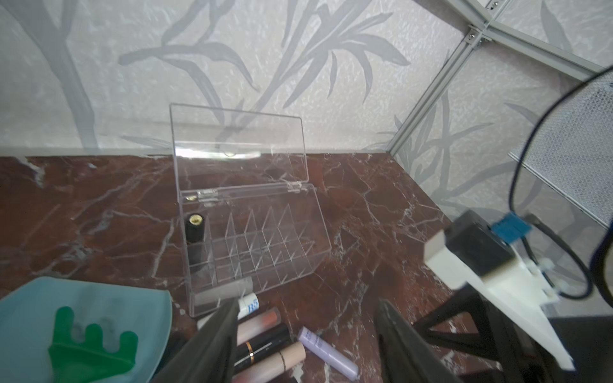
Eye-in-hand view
Is it pixel (179, 313) or pixel (388, 216) that's farther from the camera?
Pixel (388, 216)
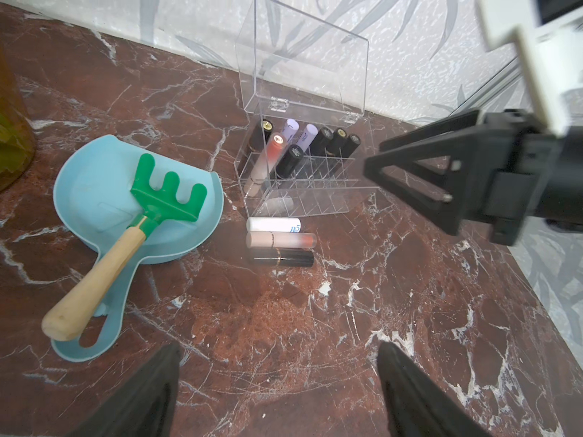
Is it pixel (32, 23) or pixel (53, 370) that's farther from the camera?
Pixel (32, 23)
